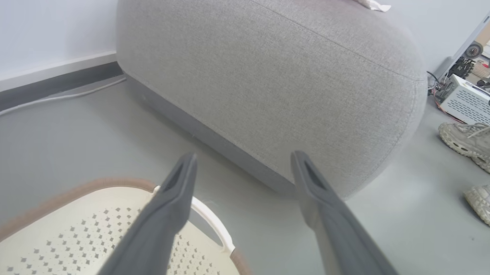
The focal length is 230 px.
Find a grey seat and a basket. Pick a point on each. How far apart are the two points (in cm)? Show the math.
Grey seat: pixel (277, 69), depth: about 32.1 cm
Basket: pixel (36, 256), depth: about 23.9 cm
Difference across the image: about 34.9 cm
Depth difference = 32.1 - 23.9 = 8.2 cm
Straight-line distance = sqrt(difference across the image^2 + depth difference^2) = sqrt(34.9^2 + 8.2^2) = 35.9 cm
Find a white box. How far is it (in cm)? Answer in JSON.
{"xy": [473, 102], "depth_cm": 111.1}
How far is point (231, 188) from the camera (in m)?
0.512
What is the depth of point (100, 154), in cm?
45.7
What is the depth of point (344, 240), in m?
0.065
